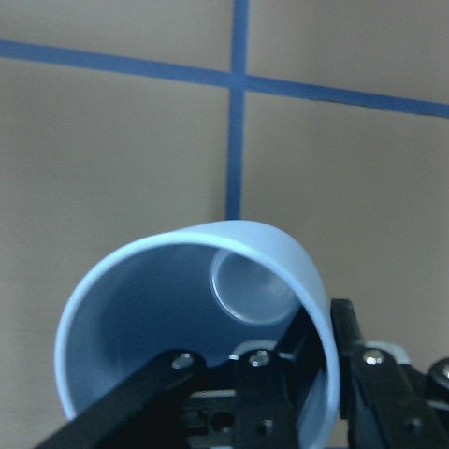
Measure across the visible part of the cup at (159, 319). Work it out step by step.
Physical size ~ 7.9 cm
Opposite edges: (64, 308), (334, 341)
Size in pixels = sqrt((334 - 64)**2 + (341 - 308)**2) = 272 px
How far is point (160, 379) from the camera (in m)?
0.102
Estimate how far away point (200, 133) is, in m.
0.272
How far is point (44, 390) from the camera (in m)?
0.265
